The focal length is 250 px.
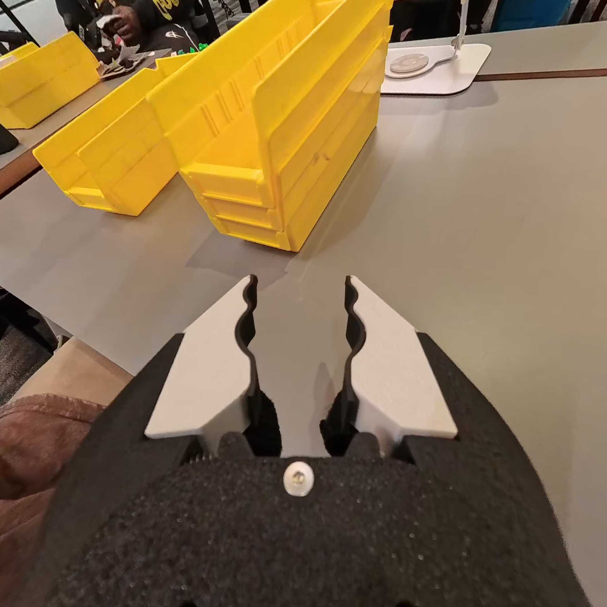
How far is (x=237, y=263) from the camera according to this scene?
29.9cm

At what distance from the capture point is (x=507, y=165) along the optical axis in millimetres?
288

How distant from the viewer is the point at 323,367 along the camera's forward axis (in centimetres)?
21.6

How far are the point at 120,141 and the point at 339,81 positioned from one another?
0.300 m

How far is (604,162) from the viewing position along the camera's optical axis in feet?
0.855

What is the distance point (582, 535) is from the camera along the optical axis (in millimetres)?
138

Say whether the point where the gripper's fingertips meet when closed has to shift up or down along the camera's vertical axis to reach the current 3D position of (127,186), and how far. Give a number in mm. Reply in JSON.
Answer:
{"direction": "up", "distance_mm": 154}

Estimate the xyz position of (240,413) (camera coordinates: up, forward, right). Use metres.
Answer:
(-0.030, 0.070, -0.017)

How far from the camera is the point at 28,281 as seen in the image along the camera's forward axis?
14.46 inches

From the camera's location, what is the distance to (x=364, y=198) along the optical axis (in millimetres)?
310

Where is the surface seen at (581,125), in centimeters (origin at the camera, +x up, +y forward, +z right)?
(20.5, 29.4, 32.0)

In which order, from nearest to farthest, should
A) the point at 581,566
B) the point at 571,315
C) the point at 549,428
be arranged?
the point at 581,566, the point at 549,428, the point at 571,315

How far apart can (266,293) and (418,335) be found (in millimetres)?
196

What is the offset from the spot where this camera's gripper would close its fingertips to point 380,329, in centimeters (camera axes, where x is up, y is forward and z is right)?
(-2.5, -5.9, 2.9)

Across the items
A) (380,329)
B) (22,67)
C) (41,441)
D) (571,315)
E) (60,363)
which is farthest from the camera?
(22,67)

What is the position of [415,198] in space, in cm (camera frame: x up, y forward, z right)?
(12.1, 29.2, 12.9)

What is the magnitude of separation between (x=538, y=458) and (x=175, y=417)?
0.696ft

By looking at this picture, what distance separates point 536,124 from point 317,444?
1.450 ft

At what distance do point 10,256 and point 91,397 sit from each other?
1.060ft

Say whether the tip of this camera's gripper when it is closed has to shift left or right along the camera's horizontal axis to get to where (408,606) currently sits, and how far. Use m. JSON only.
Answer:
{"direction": "right", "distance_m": 0.016}

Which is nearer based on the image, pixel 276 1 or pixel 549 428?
pixel 549 428

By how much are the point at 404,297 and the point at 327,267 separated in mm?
83

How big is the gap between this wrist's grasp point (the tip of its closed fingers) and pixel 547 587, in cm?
13.3

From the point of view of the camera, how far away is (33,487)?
0.793ft

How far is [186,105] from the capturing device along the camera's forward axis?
21.8 centimetres

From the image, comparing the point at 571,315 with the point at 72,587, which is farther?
the point at 571,315
